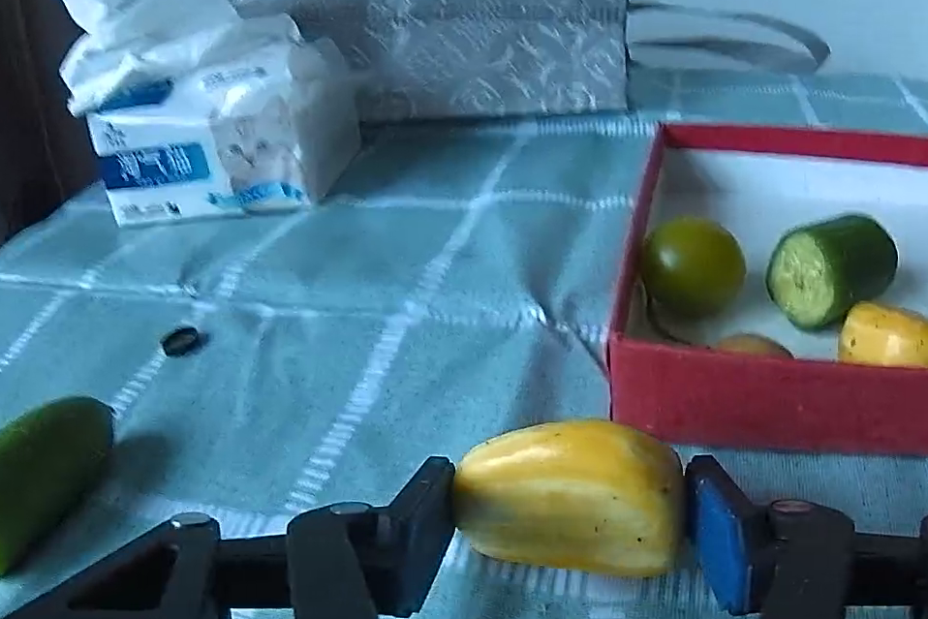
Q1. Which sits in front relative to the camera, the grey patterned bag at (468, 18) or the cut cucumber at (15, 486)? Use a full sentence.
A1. Of the grey patterned bag at (468, 18) and the cut cucumber at (15, 486), the one in front from the camera's view is the cut cucumber.

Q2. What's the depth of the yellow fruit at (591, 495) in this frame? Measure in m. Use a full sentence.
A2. The yellow fruit at (591, 495) lies at roughly 0.134 m from the camera.

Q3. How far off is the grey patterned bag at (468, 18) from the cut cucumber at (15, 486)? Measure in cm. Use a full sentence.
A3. The 3D distance between the cut cucumber at (15, 486) and the grey patterned bag at (468, 18) comes to 37.2 cm.

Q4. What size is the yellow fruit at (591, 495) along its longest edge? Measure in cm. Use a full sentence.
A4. Along its longest axis, the yellow fruit at (591, 495) measures 4.6 cm.

